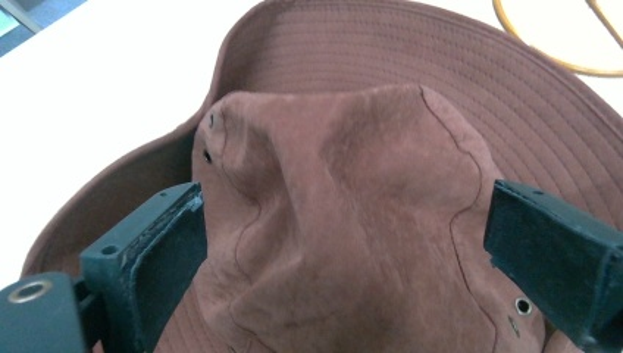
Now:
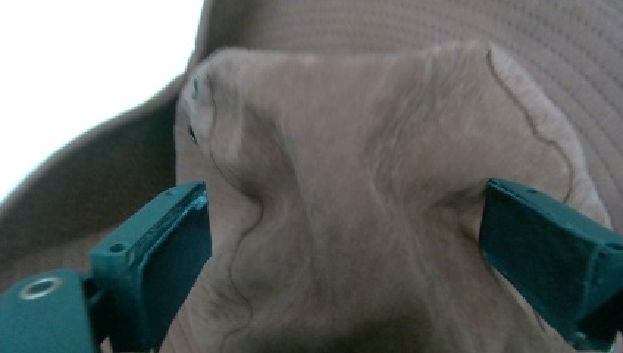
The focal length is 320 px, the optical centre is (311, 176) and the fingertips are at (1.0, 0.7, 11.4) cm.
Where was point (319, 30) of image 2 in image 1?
[306, 77]
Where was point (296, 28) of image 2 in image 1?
[287, 76]
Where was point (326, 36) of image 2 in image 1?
[312, 81]
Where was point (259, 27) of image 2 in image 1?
[258, 76]
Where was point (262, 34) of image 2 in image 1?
[260, 81]
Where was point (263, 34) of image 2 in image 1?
[261, 81]
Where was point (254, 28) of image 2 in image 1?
[254, 77]
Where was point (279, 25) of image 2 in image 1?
[274, 74]
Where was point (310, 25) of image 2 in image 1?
[299, 74]
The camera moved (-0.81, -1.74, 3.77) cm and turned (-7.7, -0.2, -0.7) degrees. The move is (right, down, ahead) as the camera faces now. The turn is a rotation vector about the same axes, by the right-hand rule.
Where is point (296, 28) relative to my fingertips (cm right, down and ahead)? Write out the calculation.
Same point in image 1: (287, 76)
Lens distortion: small, but the point shifts too little to triangulate reliably
Depth: about 18.1 cm
Right of the camera = (x - centre x) * depth / focal length = (296 - 311) * 18.1 / 320 = -0.8 cm
Down from the camera = (y - centre y) * depth / focal length = (28 - 176) * 18.1 / 320 = -8.4 cm
From the fingertips = (right, down, depth) - fingertips = (-0.8, -8.4, 18.1) - (1.0, 0.7, 11.4) = (-1.8, -9.1, 6.7) cm
Would closing now pinch that exact spot? no
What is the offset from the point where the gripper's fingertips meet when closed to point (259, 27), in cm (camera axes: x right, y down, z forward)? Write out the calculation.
Same point in image 1: (258, 76)
Lens distortion: small
Corrected for the turn = (258, 76) rotated by (7.7, 0.2, 0.7) degrees = (258, 26)
Parallax in x = 258 - 259 = -1 px, too small to triangulate
Depth: about 18.1 cm
Right of the camera = (x - centre x) * depth / focal length = (259 - 311) * 18.1 / 320 = -2.9 cm
Down from the camera = (y - centre y) * depth / focal length = (27 - 176) * 18.1 / 320 = -8.4 cm
From the fingertips = (right, down, depth) - fingertips = (-2.9, -8.4, 18.1) - (1.0, 0.7, 11.4) = (-3.9, -9.1, 6.7) cm
Would closing now pinch that exact spot? no
